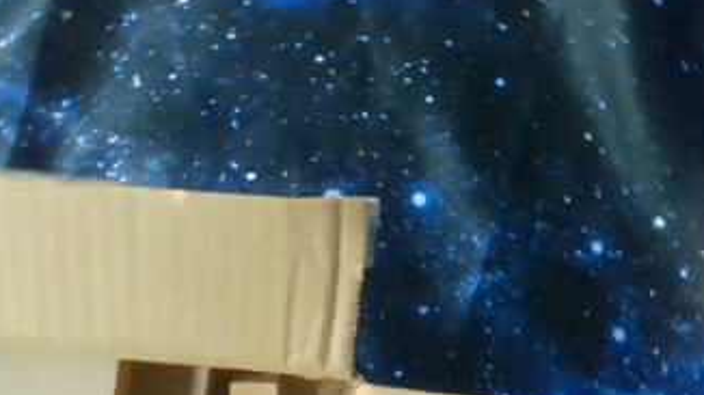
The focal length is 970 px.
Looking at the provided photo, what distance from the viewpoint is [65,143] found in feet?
1.415

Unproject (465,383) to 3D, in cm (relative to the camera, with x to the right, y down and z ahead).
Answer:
(5.0, 8.2, 42.5)

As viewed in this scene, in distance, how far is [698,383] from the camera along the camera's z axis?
0.426 m

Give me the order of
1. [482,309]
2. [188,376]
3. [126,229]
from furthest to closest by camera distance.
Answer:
[482,309] → [188,376] → [126,229]

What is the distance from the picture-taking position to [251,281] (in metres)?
0.274

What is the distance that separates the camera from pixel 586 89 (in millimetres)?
433

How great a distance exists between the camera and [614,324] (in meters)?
0.427

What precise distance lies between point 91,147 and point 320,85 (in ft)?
0.341

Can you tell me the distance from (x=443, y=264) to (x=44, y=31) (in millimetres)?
201

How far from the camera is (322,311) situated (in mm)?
277

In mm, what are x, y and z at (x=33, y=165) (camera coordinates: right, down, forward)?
(-139, -14, 430)

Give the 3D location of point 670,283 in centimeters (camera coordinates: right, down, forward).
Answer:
(14.1, 3.8, 42.8)

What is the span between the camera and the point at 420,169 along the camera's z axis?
431 millimetres

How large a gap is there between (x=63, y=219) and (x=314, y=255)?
69mm

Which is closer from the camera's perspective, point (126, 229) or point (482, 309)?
point (126, 229)

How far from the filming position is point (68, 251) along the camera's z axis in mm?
271

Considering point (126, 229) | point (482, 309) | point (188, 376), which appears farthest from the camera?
point (482, 309)

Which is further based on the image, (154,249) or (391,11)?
(391,11)

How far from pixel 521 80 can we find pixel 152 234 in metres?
0.219

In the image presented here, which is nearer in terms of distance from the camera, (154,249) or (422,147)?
(154,249)

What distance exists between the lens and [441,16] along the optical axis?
43.7 cm

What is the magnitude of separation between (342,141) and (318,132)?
0.011 metres

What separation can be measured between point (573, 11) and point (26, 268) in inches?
10.56
